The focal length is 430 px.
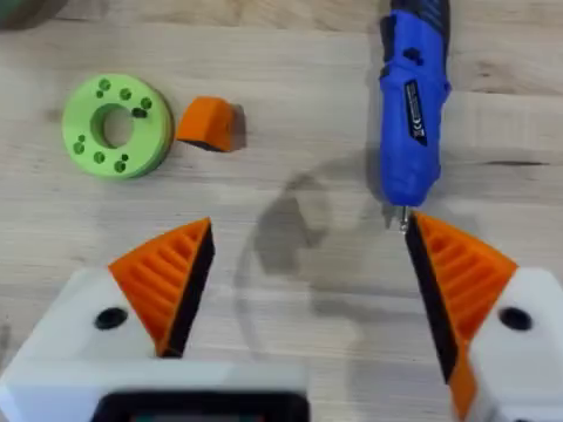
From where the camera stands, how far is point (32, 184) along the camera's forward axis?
1.290 ft

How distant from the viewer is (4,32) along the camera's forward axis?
0.39 meters

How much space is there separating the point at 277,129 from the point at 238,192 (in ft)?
0.21

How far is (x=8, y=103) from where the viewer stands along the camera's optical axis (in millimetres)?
391

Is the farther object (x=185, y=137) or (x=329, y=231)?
(x=329, y=231)

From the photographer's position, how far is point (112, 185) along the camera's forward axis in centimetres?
38.7

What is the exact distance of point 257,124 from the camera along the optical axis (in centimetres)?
37.3

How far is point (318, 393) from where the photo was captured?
0.38 metres

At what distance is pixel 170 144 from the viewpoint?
380 mm

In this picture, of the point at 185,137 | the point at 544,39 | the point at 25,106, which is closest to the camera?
the point at 185,137

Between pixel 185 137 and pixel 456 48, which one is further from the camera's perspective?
pixel 456 48

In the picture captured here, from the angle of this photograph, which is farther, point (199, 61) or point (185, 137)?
point (199, 61)

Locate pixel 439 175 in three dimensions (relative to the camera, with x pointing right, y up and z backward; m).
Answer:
(0.124, 0.028, -0.332)

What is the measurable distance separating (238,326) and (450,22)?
0.32 meters

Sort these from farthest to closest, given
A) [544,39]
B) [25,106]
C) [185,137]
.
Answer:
[25,106], [544,39], [185,137]

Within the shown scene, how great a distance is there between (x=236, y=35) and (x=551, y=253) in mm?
329

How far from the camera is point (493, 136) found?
356 mm

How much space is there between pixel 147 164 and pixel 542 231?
0.34m

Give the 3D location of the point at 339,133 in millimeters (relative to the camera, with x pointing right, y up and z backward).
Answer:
(50, 67, -367)

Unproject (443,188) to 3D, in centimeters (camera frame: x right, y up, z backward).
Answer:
(13.9, 2.0, -36.2)

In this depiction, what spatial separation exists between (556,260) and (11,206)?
0.48 meters

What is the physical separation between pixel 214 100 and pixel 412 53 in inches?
6.10

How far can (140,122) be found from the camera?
0.36m
